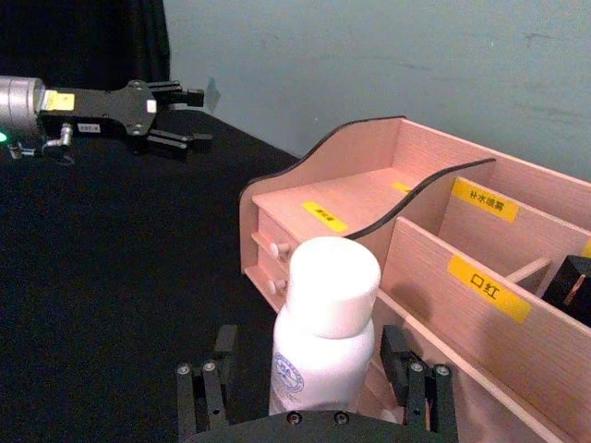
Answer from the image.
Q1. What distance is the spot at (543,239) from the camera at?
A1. 23.4 centimeters

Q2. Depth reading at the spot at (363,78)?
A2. 49.1 centimeters

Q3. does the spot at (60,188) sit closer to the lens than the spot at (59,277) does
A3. No

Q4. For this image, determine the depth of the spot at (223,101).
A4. 78.4 centimeters

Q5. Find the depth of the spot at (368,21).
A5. 45.8 centimeters

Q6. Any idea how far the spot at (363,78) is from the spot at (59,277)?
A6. 42.7 centimeters

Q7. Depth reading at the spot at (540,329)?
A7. 18.8 centimeters

